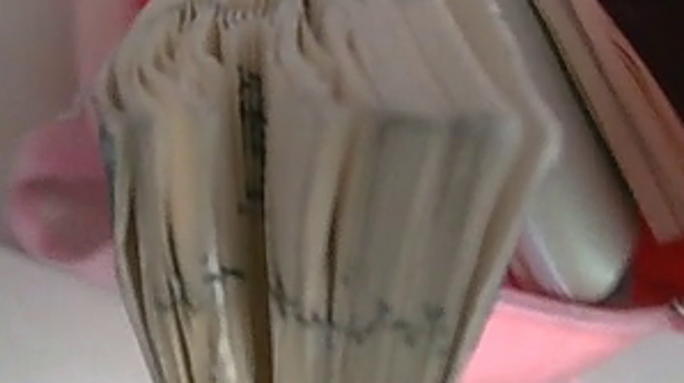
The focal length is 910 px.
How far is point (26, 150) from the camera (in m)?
0.316
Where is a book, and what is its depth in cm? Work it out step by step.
Position in the image: (324, 115)
Edge pixels: (126, 306), (540, 156)
Size in pixels = √((540 - 126)² + (306 - 156)²) = 440 px
Physical size ≈ 2.7 cm
Distance = focal length · physical size / size in pixels = 910 · 2.7 / 440 = 5.6 cm
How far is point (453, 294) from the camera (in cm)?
5.4
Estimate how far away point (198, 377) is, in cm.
5.7
